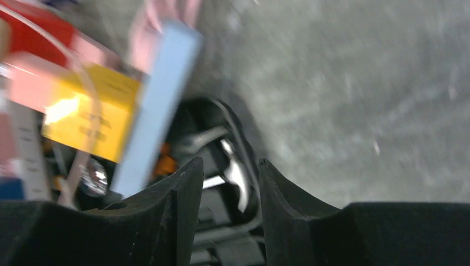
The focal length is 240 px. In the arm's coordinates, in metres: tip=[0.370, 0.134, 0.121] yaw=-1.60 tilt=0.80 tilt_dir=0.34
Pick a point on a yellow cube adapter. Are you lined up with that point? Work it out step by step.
Yellow cube adapter: at (66, 128)
Spot straight below the gripper: (271, 136)
Error right in the picture ≈ -0.144 m
Error up in the picture ≈ 0.014 m
Picture right, in the arm's axes = (cos(yaw), sin(yaw)) = (cos(-1.60), sin(-1.60)) = (-0.029, -1.000)
Picture up, in the arm's axes = (-sin(yaw), cos(yaw)) = (1.000, -0.029)
Move = error right · picture right + error up · picture up = -0.144 · (-0.029, -1.000) + 0.014 · (1.000, -0.029) = (0.018, 0.144) m
New position = tip + move = (0.370, 0.134) + (0.018, 0.144) = (0.388, 0.278) m
Distance to move = √(0.018² + 0.144²) = 0.145 m
Lined up (within 0.02 m)? 0.145 ≥ 0.02, so no
